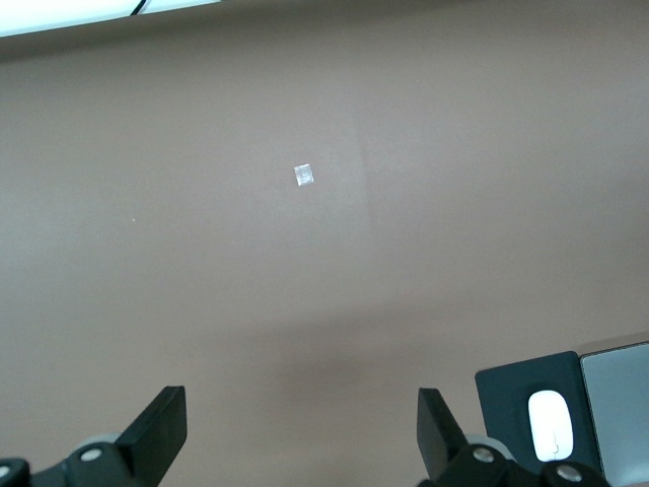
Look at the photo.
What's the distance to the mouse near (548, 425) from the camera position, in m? 0.602
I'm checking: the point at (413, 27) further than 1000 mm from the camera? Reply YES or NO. NO
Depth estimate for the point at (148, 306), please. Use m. 0.627
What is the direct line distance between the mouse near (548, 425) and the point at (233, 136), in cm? 66.1
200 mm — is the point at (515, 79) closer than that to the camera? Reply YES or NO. NO
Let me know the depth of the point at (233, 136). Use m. 0.608
